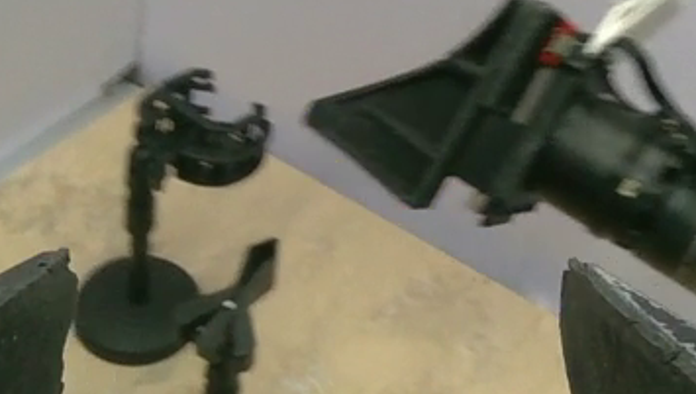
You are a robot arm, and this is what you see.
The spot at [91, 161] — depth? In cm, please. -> 85.8 cm
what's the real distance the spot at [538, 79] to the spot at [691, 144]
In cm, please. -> 6.8 cm
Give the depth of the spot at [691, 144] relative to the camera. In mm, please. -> 343 mm
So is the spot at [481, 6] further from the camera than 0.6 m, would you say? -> yes
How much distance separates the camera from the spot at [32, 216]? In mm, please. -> 794 mm
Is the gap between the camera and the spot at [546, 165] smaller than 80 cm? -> yes
